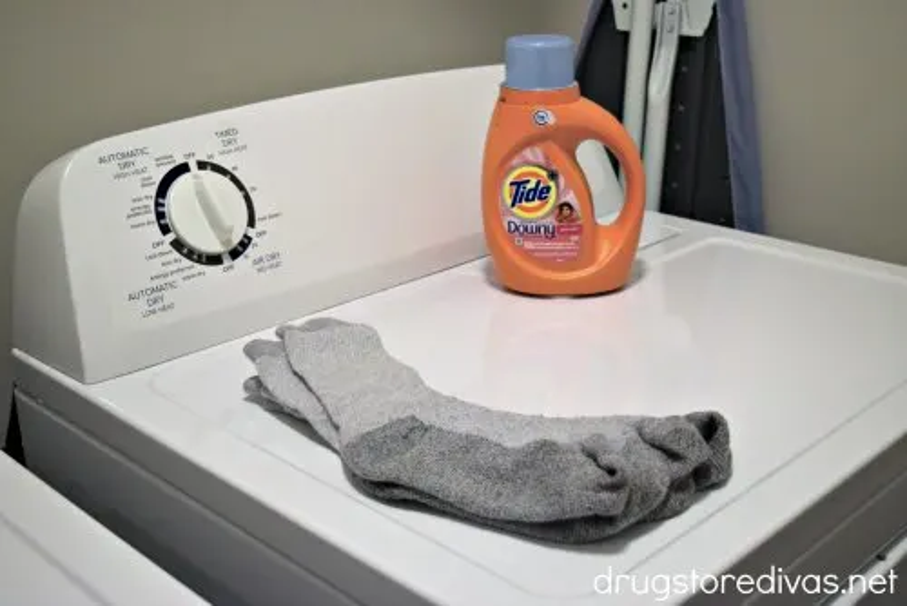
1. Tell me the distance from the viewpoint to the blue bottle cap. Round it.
5 feet
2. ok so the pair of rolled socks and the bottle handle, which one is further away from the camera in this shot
the bottle handle
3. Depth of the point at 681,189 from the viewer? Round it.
6 feet
